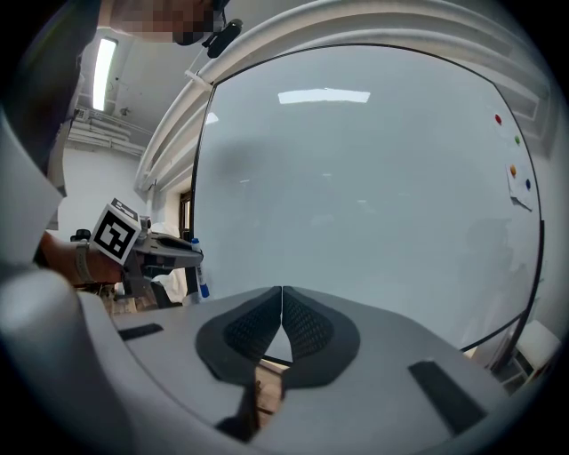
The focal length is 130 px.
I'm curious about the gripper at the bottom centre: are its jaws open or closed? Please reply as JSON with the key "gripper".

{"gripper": "closed"}

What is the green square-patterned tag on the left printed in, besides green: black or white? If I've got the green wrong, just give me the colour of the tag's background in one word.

White

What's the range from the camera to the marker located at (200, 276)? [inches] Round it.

10

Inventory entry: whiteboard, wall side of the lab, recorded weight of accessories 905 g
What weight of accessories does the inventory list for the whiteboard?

The inventory lists 905 g of accessories for the whiteboard.

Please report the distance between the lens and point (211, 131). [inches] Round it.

13

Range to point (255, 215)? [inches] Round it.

10

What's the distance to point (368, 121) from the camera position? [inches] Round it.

8

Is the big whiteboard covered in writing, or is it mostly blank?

Mostly blank

